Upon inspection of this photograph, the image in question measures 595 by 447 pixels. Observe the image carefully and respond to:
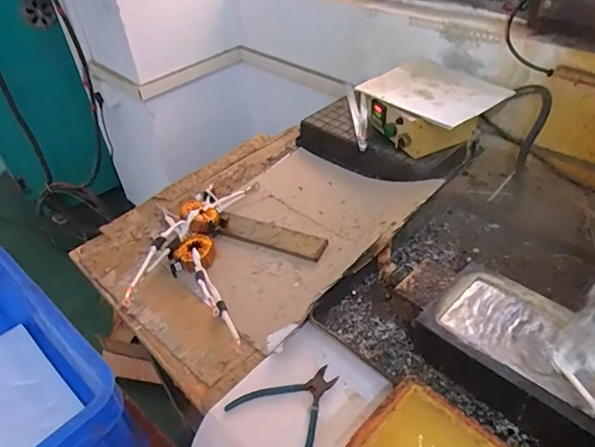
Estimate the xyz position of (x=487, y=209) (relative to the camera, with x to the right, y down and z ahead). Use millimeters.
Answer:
(356, -26, 852)

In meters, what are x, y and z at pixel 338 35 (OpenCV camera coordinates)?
(0.110, -0.507, 1.233)

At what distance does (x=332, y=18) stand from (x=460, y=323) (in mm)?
947

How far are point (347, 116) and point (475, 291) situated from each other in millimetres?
601

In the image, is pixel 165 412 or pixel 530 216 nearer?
pixel 530 216

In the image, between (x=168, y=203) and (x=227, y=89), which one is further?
(x=227, y=89)

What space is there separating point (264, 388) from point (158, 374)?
986 mm

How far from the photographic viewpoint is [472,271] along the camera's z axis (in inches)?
24.67

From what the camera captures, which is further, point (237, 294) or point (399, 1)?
point (399, 1)

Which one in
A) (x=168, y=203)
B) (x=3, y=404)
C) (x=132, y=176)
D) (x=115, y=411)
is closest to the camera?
(x=115, y=411)

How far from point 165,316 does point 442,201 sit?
0.544m

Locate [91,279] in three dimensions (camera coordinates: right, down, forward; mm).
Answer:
(-375, 101, 828)

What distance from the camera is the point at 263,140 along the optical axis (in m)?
1.099

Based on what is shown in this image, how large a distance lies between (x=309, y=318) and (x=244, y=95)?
997 millimetres

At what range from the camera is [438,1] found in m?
1.046

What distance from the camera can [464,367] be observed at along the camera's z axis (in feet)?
1.940

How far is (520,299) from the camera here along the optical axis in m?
0.593

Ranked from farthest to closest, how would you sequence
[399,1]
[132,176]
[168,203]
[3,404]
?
[132,176]
[399,1]
[168,203]
[3,404]

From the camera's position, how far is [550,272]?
72.1cm

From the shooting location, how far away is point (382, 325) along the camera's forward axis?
67.0 centimetres

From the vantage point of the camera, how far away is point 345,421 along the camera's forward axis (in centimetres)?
56.9

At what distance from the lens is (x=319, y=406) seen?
1.916ft

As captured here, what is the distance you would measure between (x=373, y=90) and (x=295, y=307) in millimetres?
496
